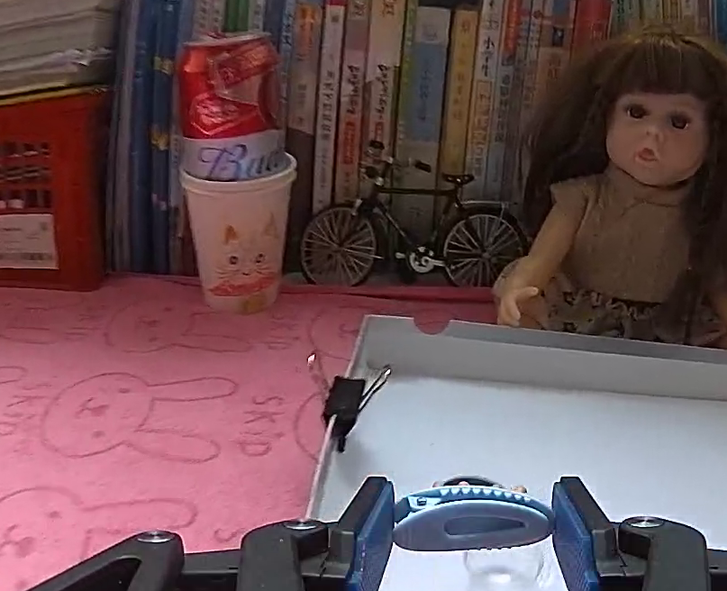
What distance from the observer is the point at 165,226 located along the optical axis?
19.40 inches

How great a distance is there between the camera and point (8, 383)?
0.356m

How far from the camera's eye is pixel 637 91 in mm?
371

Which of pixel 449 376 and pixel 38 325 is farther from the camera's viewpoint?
pixel 38 325

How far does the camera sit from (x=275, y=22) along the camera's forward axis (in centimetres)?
45.9

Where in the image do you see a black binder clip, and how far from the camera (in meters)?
[348, 400], 0.296 meters

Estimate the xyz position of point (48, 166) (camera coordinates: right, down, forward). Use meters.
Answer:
(-0.234, -0.095, 0.450)

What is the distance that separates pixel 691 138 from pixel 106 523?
37.8cm

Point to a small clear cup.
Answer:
(505, 580)

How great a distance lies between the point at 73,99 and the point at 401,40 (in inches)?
9.42

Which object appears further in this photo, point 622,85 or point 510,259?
point 510,259

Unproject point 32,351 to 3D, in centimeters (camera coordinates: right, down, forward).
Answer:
(-21.1, 3.2, 39.0)

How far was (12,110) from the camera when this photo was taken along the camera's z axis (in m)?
0.426

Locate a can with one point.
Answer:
(230,92)

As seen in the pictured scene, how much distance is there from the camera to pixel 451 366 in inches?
15.02

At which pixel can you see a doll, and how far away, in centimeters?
[649, 197], 39.7 centimeters

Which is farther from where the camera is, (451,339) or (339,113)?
(339,113)

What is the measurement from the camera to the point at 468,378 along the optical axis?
1.251 feet

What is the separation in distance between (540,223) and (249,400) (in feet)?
0.784

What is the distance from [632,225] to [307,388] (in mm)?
228

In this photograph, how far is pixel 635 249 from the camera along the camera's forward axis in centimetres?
41.0
